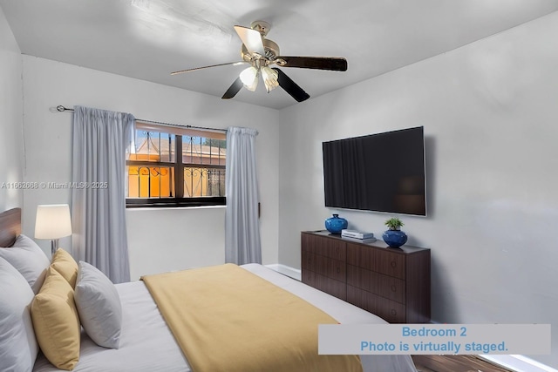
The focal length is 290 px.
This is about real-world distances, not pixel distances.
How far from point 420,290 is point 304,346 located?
66.5 inches

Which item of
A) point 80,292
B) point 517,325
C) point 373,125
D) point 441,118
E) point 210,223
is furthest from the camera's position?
point 210,223

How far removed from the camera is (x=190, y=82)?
3525 millimetres

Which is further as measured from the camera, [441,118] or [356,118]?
[356,118]

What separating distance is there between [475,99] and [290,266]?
10.1ft

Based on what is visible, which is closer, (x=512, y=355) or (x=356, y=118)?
(x=512, y=355)

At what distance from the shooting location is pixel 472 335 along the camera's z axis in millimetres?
2113

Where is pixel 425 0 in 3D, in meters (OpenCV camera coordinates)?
(0.97, -1.23, 1.94)

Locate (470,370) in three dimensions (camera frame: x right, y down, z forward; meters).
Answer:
(1.39, 1.34, 2.13)

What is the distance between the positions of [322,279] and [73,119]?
125 inches

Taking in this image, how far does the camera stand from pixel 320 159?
3936mm

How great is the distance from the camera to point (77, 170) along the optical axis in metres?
3.04

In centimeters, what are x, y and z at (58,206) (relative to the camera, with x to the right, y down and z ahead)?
(-191, 18, 256)

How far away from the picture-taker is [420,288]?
259 cm

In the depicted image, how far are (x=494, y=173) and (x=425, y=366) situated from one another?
1.58 meters

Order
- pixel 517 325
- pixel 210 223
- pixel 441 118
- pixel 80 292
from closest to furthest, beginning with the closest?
pixel 80 292 < pixel 517 325 < pixel 441 118 < pixel 210 223

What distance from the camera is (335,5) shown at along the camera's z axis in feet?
6.61

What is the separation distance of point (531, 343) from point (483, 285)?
48 cm

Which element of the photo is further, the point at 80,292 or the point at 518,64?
the point at 518,64

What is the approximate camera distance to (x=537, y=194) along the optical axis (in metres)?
2.14

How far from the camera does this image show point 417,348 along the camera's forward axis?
1.85 m

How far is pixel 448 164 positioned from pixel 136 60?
3.14 m

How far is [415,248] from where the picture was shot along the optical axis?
274cm
